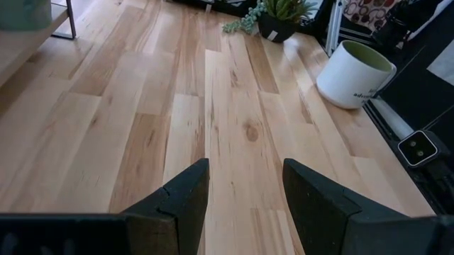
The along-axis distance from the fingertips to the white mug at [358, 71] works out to 0.284 m.
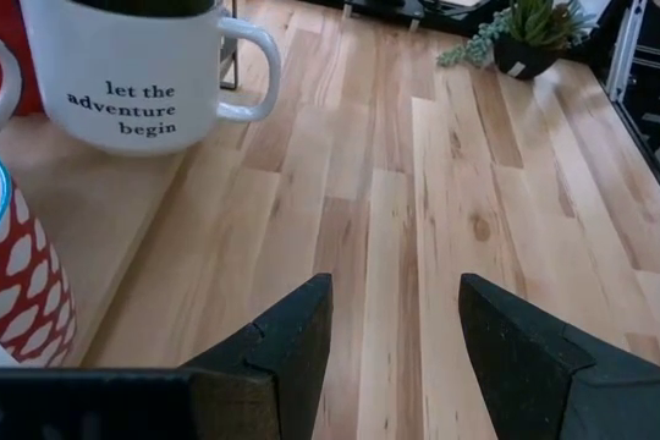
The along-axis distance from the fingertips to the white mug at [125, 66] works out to 0.123 m.
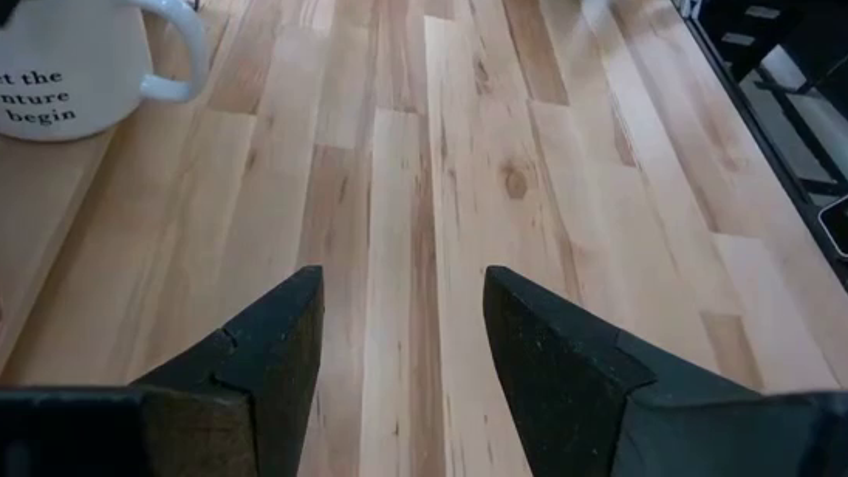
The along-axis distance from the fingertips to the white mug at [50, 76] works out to 0.143 m.
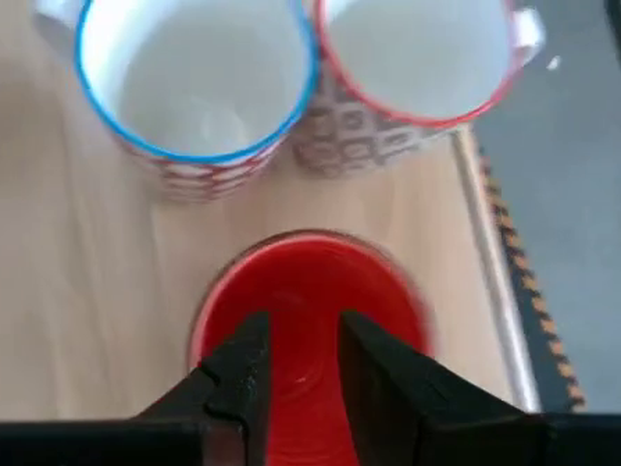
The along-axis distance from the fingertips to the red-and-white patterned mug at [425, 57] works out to 0.105 m.
